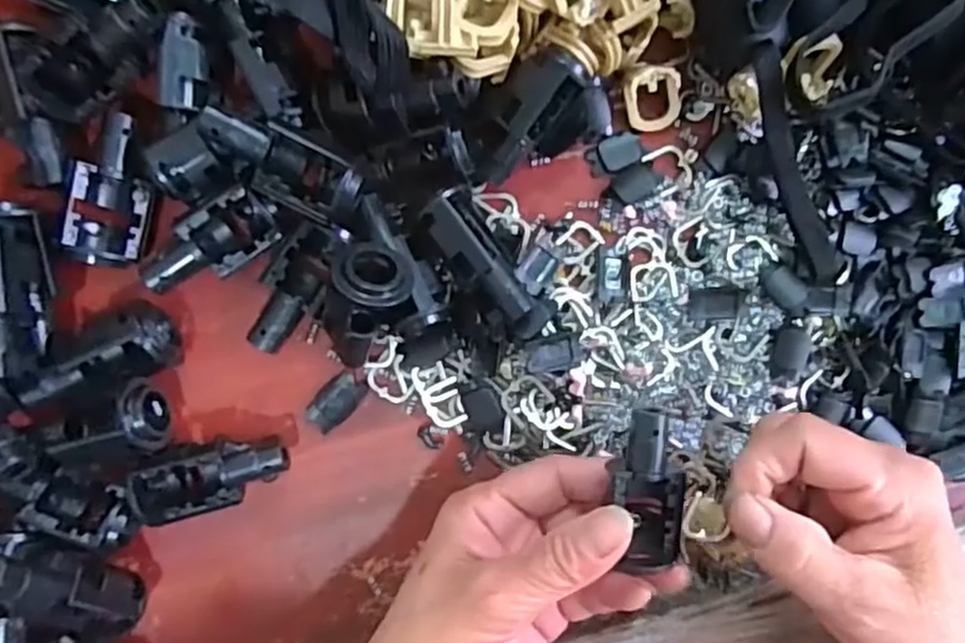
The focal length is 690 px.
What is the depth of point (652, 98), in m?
0.272
